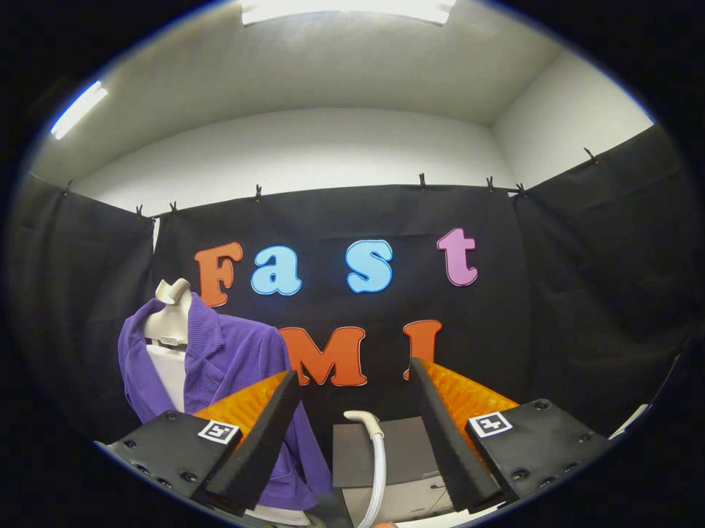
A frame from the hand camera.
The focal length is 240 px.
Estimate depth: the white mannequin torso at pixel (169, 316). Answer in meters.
Approximately 0.350 m
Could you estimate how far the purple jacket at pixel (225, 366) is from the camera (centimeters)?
Approximately 31.4 cm
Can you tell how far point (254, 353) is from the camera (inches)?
Approximately 13.0 in
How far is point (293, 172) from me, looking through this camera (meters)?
Approximately 1.487 m
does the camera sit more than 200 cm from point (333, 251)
No
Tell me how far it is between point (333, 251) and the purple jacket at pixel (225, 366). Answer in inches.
Approximately 29.4 in
